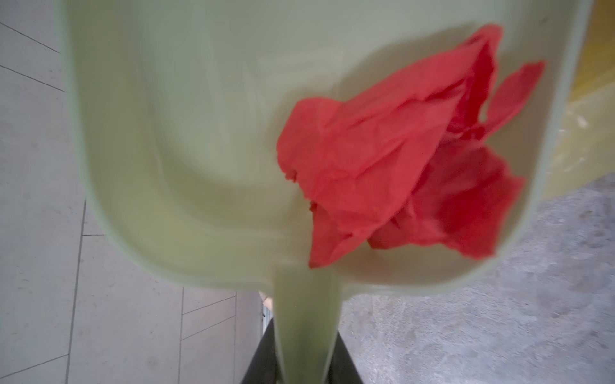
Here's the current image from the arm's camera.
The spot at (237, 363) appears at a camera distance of 42.7 cm.
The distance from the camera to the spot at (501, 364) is 29.2 cm.
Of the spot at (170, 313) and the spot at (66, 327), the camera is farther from the spot at (170, 313).
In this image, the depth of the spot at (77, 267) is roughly 23.1 cm.
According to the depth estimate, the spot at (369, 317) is 37.1 cm from the camera.
